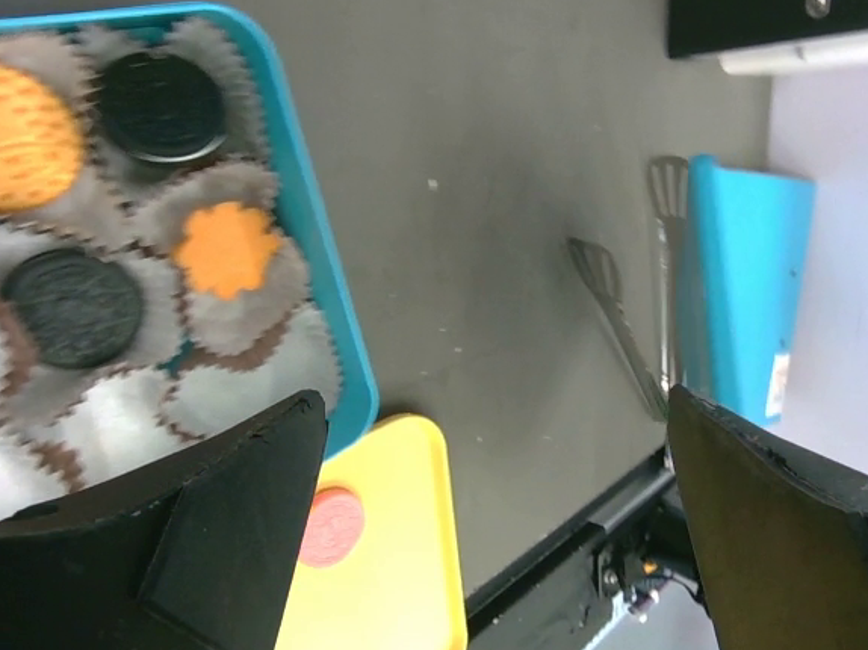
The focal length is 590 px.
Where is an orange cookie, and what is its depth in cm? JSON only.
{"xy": [40, 135], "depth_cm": 19.8}
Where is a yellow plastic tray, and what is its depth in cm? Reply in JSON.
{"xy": [377, 619], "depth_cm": 37.4}
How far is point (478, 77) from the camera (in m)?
0.357
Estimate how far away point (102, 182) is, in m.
0.205
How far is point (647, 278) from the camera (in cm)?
54.5
